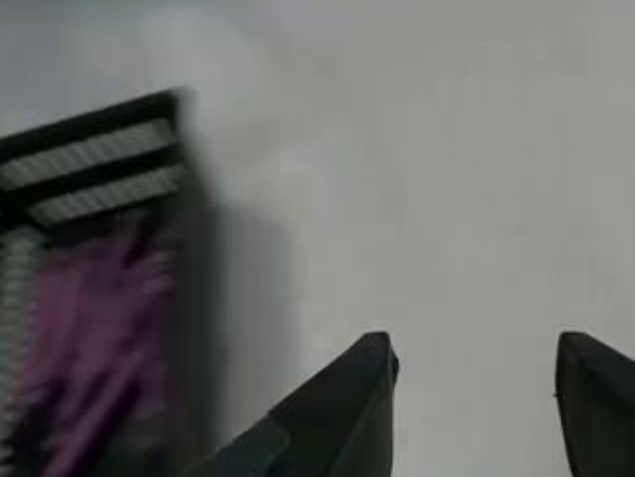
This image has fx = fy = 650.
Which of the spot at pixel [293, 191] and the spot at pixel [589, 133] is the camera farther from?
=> the spot at pixel [293, 191]
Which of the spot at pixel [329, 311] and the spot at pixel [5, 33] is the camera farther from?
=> the spot at pixel [5, 33]
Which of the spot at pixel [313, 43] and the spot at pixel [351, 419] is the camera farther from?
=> the spot at pixel [313, 43]
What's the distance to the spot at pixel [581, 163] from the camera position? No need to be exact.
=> Approximately 26 cm.
